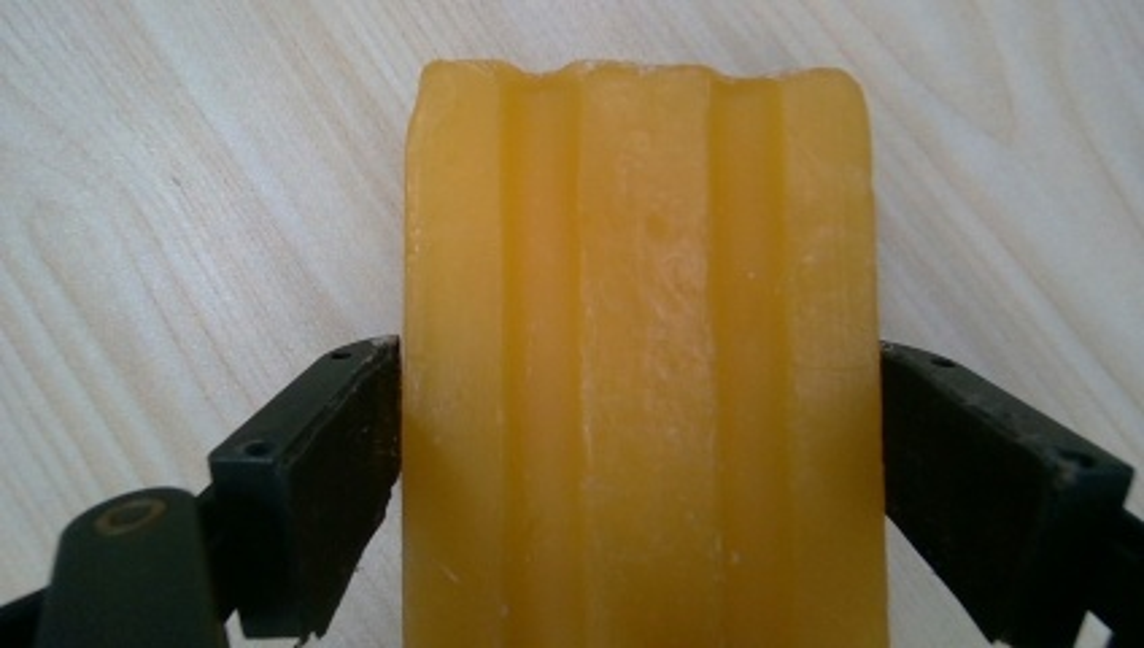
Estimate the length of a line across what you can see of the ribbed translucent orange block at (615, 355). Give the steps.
Real span ≈ 6.2 cm
Edge pixels: (406, 355), (878, 355)
Span in the image = 878 - 406 = 472 px
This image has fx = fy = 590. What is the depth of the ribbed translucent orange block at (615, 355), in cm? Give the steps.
Distance = focal length × real span / span in the image = 590 × 6.2 / 472 = 7.8 cm
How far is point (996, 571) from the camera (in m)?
0.067
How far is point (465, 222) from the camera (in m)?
0.076
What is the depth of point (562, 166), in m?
0.076
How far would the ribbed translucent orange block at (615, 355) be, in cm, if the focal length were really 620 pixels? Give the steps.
Distance = focal length × real span / span in the image = 620 × 6.2 / 472 = 8.1 cm
